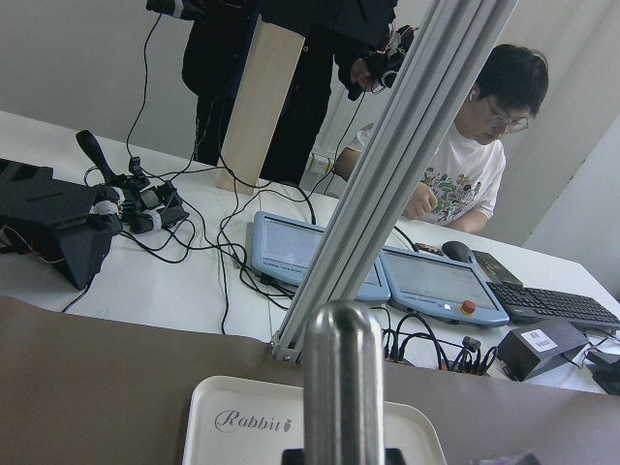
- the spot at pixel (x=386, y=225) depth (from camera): 486 mm.
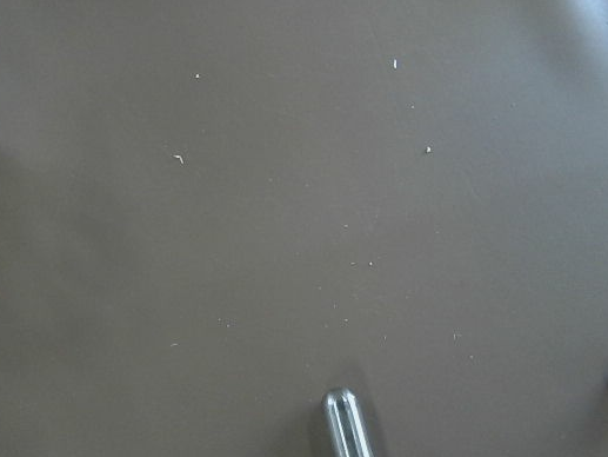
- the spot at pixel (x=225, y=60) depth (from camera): 392 mm.
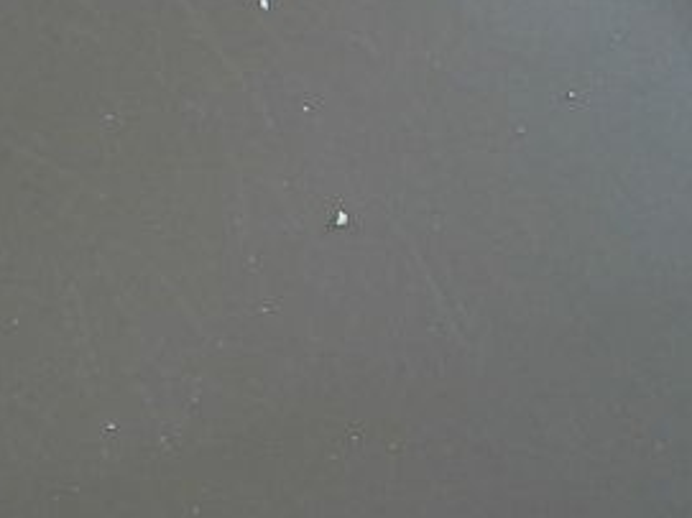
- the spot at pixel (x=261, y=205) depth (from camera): 337 mm.
